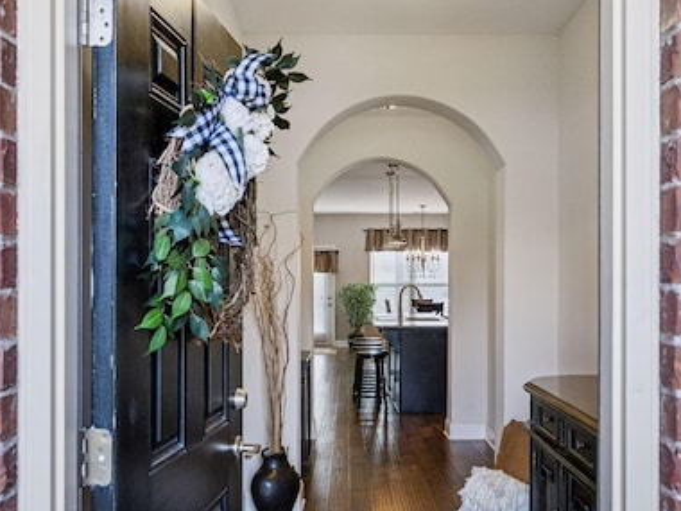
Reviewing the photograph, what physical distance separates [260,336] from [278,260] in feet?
1.44

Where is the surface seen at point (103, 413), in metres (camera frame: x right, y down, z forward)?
(-0.40, 0.27, 1.30)

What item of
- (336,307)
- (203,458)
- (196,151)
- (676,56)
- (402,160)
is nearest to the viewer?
(676,56)

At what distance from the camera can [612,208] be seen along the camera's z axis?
120 centimetres

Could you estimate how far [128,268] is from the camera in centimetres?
137

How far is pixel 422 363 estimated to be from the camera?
309 inches

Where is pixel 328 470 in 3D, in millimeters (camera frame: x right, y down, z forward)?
(-82, 1527, 5406)

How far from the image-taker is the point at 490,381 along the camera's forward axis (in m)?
5.88

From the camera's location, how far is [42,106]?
3.78 feet

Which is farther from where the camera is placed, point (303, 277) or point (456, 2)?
point (303, 277)

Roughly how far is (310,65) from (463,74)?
88 centimetres

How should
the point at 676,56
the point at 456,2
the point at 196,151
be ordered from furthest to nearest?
1. the point at 456,2
2. the point at 196,151
3. the point at 676,56

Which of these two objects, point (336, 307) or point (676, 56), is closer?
point (676, 56)

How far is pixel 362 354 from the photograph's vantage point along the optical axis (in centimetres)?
881

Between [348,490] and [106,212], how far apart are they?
394 cm

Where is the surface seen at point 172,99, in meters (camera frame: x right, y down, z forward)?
(-0.35, -0.33, 1.64)

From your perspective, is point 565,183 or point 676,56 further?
point 565,183

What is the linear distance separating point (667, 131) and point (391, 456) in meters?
5.02

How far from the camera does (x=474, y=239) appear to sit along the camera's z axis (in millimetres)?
6510

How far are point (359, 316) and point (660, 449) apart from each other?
33.7 ft

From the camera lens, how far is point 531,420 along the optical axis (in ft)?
10.2

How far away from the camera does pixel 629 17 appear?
3.85 feet

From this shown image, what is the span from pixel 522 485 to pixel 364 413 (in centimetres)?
439
